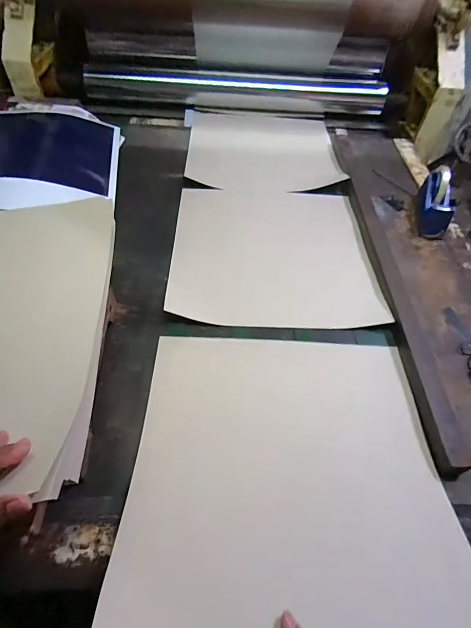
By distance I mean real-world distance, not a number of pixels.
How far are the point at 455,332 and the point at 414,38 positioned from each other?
0.98 metres

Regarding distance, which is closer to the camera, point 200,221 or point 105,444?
point 105,444

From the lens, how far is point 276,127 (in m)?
1.25

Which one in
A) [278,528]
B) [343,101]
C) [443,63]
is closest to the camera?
[278,528]

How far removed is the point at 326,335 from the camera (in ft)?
2.41

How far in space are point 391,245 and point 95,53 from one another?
1086 mm

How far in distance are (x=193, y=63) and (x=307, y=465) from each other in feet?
4.50

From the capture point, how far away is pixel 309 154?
113.5cm

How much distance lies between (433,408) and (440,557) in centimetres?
20.3

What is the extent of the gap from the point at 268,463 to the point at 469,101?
2544 mm

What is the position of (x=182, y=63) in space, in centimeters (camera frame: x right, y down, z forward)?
(-19.0, -89.3, 131.7)

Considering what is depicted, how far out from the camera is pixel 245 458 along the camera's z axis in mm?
721

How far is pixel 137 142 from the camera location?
108.9cm

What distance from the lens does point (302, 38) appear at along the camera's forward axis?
1121mm

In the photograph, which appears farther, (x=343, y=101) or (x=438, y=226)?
(x=343, y=101)

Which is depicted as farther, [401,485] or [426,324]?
[426,324]

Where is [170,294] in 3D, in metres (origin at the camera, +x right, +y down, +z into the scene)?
(-0.131, -0.039, 0.737)

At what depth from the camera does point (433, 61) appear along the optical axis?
111.9 cm

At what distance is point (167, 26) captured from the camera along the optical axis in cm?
122.7

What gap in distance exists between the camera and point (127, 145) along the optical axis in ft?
3.44

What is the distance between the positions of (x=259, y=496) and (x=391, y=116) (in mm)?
1273

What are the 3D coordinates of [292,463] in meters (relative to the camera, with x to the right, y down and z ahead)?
(0.112, 0.292, 0.719)

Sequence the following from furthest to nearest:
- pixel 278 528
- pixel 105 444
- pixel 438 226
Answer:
pixel 438 226 → pixel 278 528 → pixel 105 444
